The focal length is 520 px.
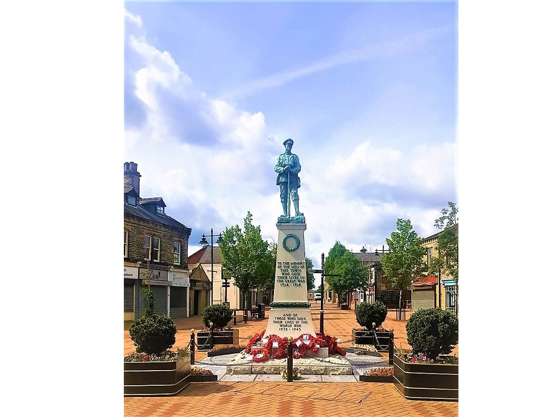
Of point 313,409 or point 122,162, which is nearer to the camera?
point 122,162

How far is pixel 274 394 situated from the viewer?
694 cm

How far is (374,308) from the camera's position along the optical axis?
41.3 feet

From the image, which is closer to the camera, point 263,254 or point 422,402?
point 422,402

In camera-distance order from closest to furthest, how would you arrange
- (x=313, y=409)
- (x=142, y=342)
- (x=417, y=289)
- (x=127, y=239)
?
1. (x=313, y=409)
2. (x=142, y=342)
3. (x=127, y=239)
4. (x=417, y=289)

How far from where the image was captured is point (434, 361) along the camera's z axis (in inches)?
267

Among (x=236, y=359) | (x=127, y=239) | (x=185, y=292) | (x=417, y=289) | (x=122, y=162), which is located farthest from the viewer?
(x=417, y=289)

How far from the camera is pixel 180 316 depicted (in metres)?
23.9

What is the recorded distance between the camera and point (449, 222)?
13778 mm

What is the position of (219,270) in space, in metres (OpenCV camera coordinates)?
(-3.87, 4.08, 34.58)

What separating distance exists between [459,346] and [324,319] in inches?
822

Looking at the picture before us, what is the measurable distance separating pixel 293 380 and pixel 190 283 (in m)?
16.9

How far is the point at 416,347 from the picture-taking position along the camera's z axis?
6.98m

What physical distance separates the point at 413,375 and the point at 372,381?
137cm

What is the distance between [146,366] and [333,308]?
35252 mm

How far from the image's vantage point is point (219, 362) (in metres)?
10.2

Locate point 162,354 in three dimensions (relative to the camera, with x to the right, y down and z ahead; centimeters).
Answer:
(-162, 207, 743)

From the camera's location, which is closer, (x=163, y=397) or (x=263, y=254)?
(x=163, y=397)

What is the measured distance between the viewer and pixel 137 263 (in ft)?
64.3

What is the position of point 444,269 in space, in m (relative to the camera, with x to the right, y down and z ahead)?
(5.48, 1.99, 17.04)

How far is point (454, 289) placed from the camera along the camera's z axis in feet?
57.9

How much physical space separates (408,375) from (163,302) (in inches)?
660

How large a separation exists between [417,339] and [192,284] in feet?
62.0
